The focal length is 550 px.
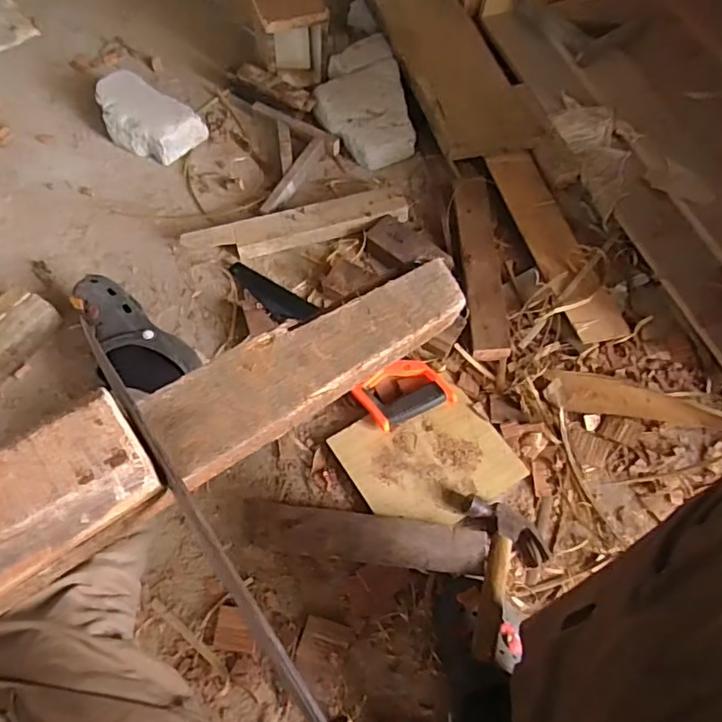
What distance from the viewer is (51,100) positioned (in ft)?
3.762

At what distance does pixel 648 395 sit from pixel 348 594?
55.1 centimetres

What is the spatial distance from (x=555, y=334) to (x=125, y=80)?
36.30 inches

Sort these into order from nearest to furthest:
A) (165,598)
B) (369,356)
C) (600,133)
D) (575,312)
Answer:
1. (369,356)
2. (165,598)
3. (575,312)
4. (600,133)

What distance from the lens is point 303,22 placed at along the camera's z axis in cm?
107.6

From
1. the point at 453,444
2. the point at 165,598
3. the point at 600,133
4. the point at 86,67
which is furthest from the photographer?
the point at 86,67

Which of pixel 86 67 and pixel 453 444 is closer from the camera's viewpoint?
pixel 453 444

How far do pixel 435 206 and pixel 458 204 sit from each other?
0.052 m

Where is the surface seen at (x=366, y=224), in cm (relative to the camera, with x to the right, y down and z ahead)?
(0.9, -23.6, 98.4)

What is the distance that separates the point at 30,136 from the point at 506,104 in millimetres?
944

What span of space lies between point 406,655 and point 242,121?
1.015m

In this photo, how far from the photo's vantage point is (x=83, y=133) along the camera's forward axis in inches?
44.05

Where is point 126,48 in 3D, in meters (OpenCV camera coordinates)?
(-0.516, -0.682, 1.236)

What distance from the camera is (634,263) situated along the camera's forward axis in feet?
3.272

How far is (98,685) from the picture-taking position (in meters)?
0.430

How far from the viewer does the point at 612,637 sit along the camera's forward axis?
0.444 m

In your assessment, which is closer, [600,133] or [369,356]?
[369,356]

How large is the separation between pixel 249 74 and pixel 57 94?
1.361 ft

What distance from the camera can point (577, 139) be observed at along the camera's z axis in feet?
3.555

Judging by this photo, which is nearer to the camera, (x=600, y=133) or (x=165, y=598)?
(x=165, y=598)

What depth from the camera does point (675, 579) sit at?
423mm

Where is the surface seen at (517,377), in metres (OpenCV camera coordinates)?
(0.245, 0.028, 0.881)

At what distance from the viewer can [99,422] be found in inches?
10.63
